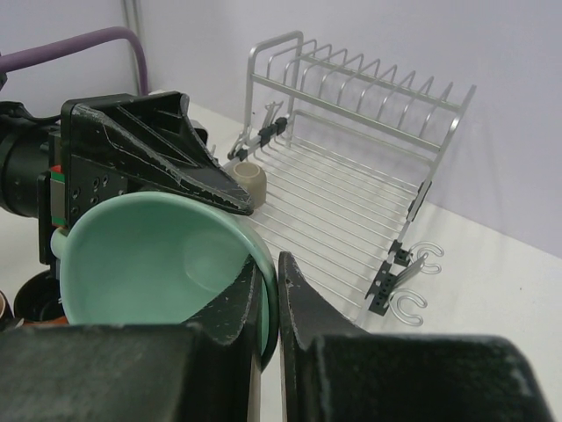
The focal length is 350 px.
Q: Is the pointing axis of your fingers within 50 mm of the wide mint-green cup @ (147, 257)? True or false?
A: False.
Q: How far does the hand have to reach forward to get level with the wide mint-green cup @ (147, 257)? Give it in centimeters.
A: 1.2
